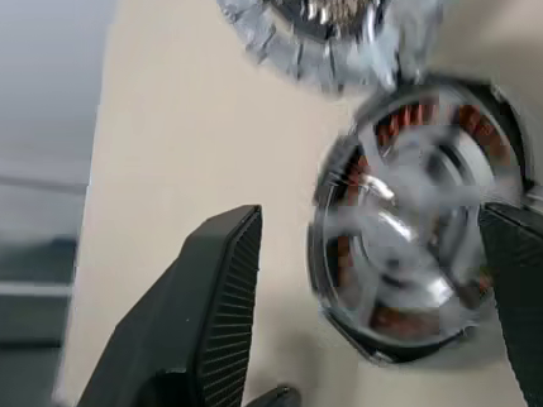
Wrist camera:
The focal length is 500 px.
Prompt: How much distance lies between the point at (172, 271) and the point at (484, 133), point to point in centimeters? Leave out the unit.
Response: 8.7

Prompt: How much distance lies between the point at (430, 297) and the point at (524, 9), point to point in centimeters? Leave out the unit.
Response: 9.3

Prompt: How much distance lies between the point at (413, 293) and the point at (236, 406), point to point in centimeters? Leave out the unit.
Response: 7.4

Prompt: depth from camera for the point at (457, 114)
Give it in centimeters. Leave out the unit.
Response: 12.9

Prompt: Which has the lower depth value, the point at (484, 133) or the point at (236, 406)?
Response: point at (236, 406)

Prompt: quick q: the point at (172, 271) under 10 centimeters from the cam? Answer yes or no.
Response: yes

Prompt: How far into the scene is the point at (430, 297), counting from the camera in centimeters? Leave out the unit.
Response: 13.2

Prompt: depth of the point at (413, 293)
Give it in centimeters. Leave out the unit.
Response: 13.7

